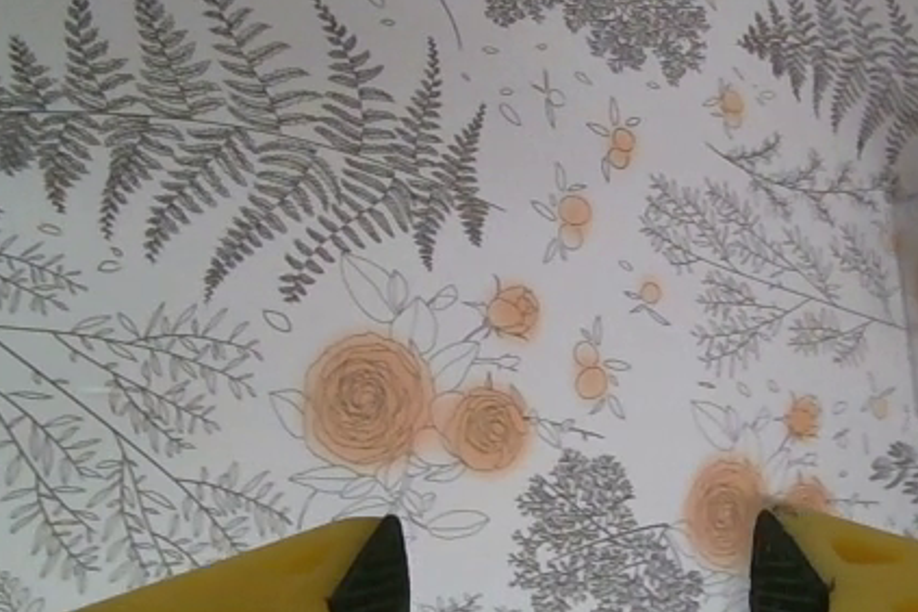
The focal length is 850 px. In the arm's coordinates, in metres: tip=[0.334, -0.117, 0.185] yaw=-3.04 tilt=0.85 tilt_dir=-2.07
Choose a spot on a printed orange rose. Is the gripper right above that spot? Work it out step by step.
Printed orange rose: pixel (367, 389)
Going straight down, the gripper lands at: (250, 480)
Error right in the image ≈ 0.033 m
Error up in the image ≈ 0.026 m
Image right, in the arm's axes = (cos(yaw), sin(yaw)) = (cos(-3.04), sin(-3.04)) = (-0.995, -0.101)
Image up, in the arm's axes = (-sin(yaw), cos(yaw)) = (0.101, -0.995)
Move = error right × image right + error up × image up = 0.033 × (-0.995, -0.101) + 0.026 × (0.101, -0.995) = (-0.030, -0.029) m
Goal = tip + move = (0.334, -0.117) + (-0.030, -0.029) = (0.304, -0.146) m
Distance to move = √((-0.030)² + (-0.029)²) = 0.042 m
Lined up (within 0.02 m)? 0.042 ≥ 0.02, so no
